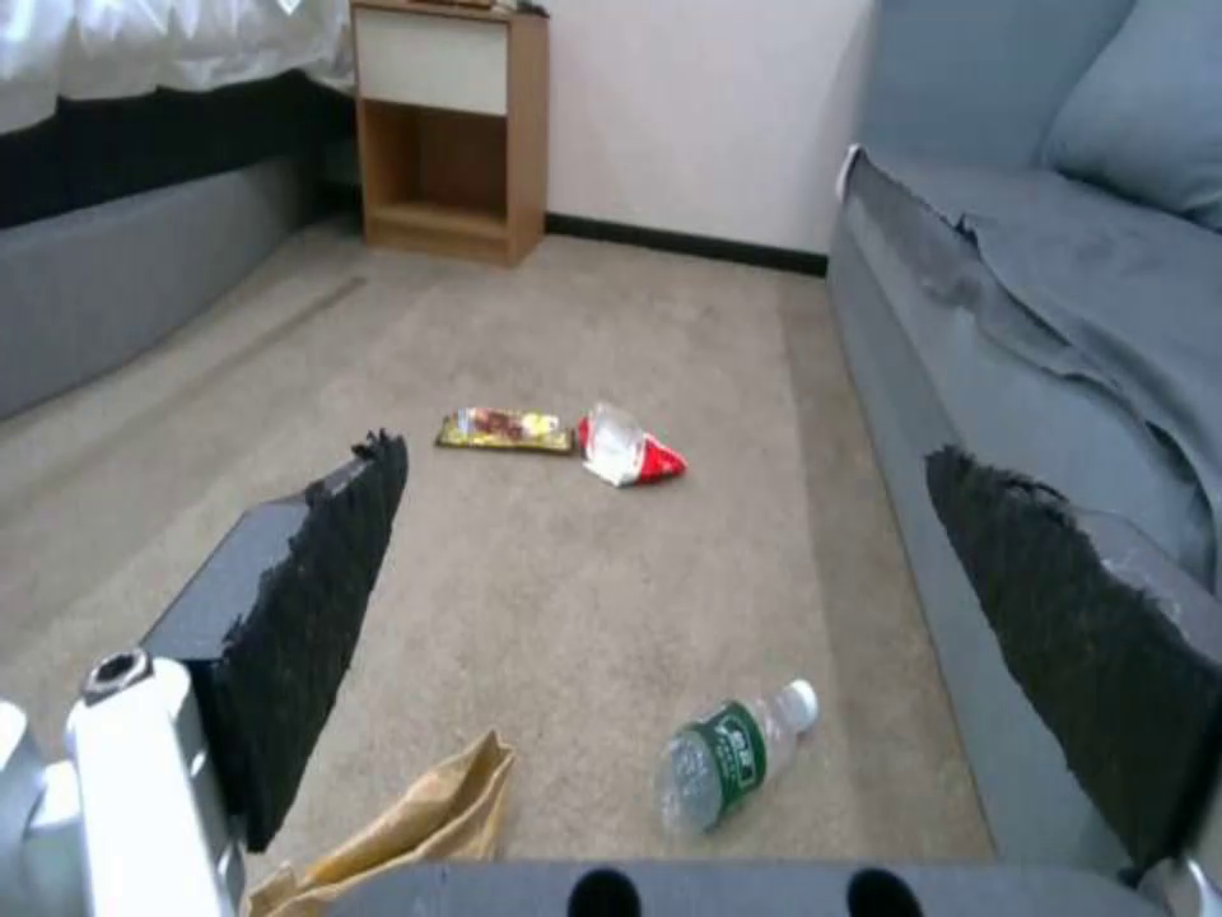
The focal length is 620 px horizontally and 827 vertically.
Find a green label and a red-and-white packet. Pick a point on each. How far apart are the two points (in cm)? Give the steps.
Green label: pixel (732, 730), depth: about 50.5 cm
Red-and-white packet: pixel (621, 454), depth: about 89.1 cm
Difference in the image plane: about 19.2 cm
Depth difference = 89.1 - 50.5 = 38.6 cm
Distance = sqrt(difference in the image plane^2 + depth difference^2) = sqrt(19.2^2 + 38.6^2) = 43.1 cm
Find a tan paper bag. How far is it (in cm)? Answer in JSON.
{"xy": [447, 817], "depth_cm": 45.5}
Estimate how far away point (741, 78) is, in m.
1.603
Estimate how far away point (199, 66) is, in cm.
106.8
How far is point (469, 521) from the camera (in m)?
0.791
